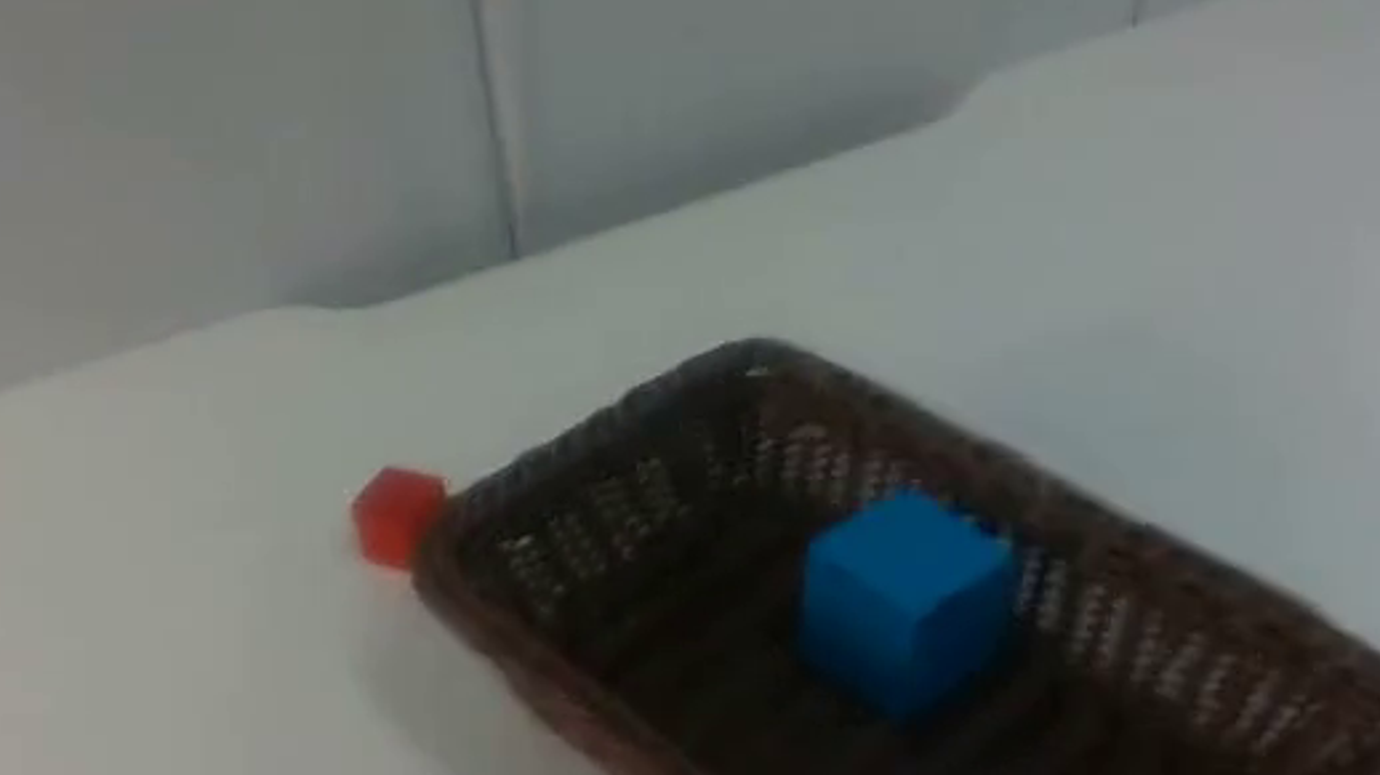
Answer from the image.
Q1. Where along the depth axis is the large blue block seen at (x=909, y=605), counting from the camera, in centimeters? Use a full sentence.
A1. The distance between the lens and the large blue block seen at (x=909, y=605) is 52 cm.

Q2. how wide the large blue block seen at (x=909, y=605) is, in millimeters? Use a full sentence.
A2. The width across the large blue block seen at (x=909, y=605) works out to 76 mm.

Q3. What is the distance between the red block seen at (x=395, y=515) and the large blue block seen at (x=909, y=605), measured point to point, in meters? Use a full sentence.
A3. Measured in 3D, the distance from the red block seen at (x=395, y=515) to the large blue block seen at (x=909, y=605) is 0.21 m.

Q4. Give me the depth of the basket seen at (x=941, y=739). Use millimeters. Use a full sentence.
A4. From where the picture was taken, the basket seen at (x=941, y=739) is about 549 mm away.

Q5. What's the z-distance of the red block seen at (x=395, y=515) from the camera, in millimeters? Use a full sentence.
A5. From the viewpoint of this photo, the red block seen at (x=395, y=515) is 628 mm away.

